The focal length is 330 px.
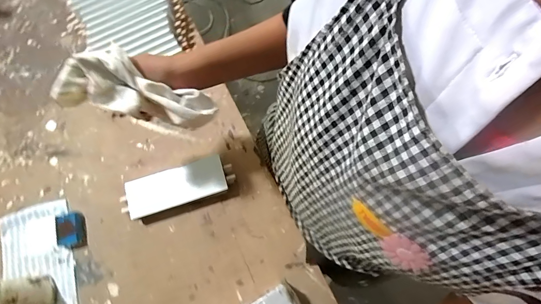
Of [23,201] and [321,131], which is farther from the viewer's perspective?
[23,201]

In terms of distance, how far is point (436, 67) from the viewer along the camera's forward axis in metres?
0.192

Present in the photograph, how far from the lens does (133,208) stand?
57.4cm

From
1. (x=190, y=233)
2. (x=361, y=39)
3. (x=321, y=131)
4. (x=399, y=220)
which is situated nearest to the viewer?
(x=361, y=39)

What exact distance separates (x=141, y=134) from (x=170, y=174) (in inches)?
5.08

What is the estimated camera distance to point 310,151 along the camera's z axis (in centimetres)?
31.0

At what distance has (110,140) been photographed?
647mm

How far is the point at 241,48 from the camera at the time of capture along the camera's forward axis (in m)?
0.446

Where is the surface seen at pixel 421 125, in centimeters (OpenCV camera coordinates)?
(9.0, -1.6, 19.4)

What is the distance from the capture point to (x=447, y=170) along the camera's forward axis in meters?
0.195

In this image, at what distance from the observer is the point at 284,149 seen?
401 mm

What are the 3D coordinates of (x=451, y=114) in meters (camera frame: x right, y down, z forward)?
(0.107, -0.022, 0.193)

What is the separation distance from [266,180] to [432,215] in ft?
1.277

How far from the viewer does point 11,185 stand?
634mm

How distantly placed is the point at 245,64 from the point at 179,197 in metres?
0.265

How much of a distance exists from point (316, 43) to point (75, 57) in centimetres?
29.9

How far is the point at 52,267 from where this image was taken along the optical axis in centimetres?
57.7

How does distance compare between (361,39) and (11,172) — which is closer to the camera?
(361,39)

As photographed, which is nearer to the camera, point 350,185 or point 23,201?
point 350,185

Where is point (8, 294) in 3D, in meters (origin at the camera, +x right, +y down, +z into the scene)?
(-0.385, 0.210, 0.479)

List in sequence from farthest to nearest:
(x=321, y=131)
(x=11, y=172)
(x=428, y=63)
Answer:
(x=11, y=172)
(x=321, y=131)
(x=428, y=63)

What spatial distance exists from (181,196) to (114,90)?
222 mm

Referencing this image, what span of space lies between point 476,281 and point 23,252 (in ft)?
2.301
